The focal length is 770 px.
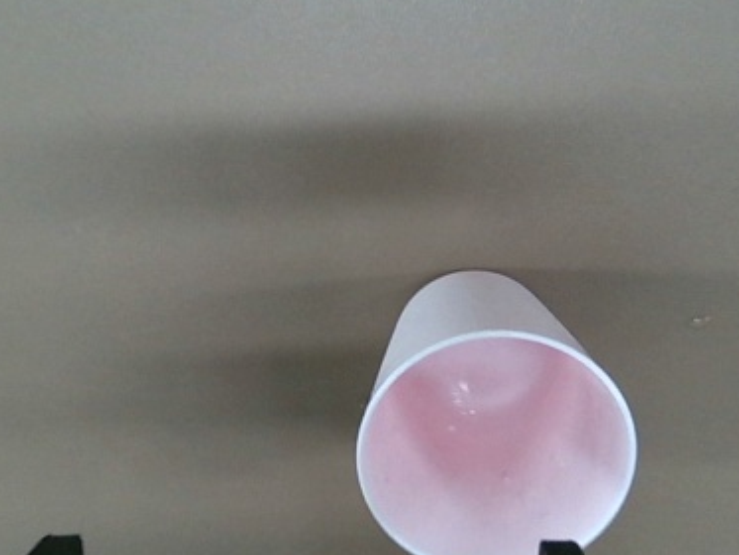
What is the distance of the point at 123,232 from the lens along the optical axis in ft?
0.912

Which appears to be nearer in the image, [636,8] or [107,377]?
[636,8]

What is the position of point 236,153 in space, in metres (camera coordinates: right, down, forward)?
(-0.046, -0.043, 0.268)

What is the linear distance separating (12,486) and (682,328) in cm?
27.1

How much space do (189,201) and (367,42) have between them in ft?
0.275

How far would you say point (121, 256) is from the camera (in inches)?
11.06

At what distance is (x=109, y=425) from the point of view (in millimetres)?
303

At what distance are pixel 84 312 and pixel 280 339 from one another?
0.246 ft

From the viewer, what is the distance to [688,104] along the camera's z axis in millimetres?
257

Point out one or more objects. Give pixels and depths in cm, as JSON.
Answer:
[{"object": "cup", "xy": [498, 427], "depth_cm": 27.5}]

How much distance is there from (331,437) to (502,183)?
11.8cm

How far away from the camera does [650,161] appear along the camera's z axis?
0.264m

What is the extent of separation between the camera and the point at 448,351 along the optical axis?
11.03 inches

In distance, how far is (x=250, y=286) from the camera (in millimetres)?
283

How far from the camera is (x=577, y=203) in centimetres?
26.9

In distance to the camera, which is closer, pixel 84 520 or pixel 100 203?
pixel 100 203

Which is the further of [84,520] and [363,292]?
[84,520]

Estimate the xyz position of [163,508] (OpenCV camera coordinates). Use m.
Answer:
(-0.084, 0.094, 0.314)
